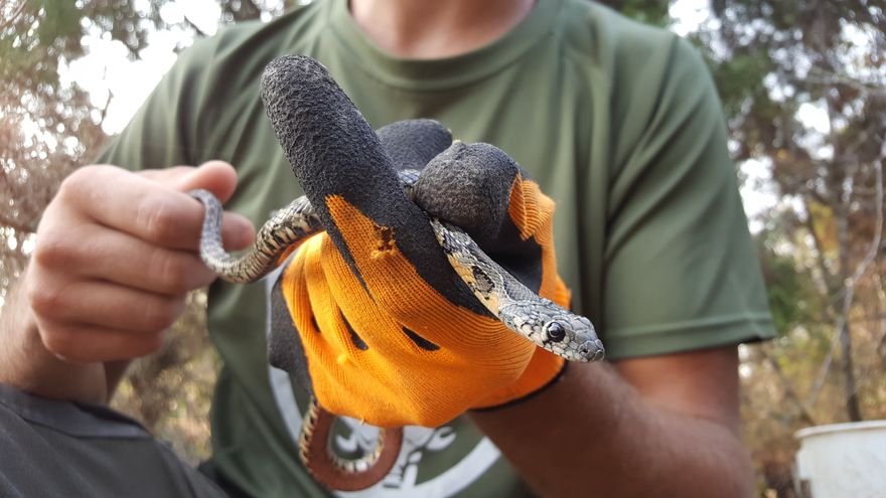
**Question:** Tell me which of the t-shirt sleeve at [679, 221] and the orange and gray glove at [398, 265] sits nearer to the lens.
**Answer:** the orange and gray glove

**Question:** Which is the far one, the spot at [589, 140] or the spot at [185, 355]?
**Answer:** the spot at [185, 355]

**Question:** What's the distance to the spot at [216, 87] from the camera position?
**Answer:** 79.9 cm

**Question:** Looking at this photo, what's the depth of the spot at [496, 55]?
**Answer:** 75.7 cm

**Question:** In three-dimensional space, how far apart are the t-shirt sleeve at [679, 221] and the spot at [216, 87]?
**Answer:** 33.0 cm

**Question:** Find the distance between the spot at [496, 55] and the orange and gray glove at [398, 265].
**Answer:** 37.5 cm

